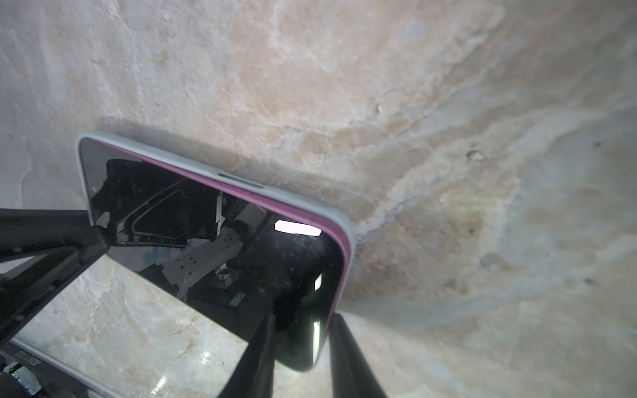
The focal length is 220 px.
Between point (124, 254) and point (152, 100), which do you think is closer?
point (152, 100)

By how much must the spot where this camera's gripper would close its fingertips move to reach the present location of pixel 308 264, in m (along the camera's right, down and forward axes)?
(0.004, -0.026, -0.005)

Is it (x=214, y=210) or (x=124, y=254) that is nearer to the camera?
(x=214, y=210)

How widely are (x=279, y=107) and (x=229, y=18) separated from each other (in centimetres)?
3.6

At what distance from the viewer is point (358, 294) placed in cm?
9.9

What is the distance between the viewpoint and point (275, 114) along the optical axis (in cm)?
8.9

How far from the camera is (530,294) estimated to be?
0.077 metres

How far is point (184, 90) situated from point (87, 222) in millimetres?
96

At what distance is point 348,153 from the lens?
0.275 ft

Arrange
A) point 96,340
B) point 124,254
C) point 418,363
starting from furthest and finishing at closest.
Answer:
1. point 96,340
2. point 124,254
3. point 418,363

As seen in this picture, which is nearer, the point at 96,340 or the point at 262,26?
the point at 262,26

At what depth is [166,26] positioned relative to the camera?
94 millimetres

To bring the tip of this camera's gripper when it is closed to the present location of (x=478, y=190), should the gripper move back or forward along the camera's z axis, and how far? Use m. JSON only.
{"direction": "back", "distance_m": 0.021}

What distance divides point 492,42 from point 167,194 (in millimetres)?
129

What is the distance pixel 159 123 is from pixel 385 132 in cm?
10.5

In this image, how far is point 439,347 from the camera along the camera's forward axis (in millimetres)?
94

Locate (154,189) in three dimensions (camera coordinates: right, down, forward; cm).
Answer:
(-7.0, -0.4, 10.7)

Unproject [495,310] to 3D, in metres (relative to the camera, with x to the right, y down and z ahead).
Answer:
(0.072, 0.038, 0.082)

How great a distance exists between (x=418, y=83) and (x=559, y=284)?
0.077 metres

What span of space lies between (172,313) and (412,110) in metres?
0.178

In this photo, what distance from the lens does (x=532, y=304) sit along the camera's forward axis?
3.05 inches

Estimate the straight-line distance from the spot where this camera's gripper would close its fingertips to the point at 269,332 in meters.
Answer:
0.017

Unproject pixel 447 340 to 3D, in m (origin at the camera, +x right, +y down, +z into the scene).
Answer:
(0.060, 0.054, 0.091)

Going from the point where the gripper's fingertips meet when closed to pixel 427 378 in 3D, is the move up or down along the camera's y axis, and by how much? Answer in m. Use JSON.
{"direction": "down", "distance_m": 0.024}

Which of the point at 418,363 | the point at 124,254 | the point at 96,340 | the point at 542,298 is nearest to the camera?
the point at 542,298

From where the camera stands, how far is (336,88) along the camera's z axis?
0.079 metres

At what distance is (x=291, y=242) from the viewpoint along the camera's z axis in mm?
89
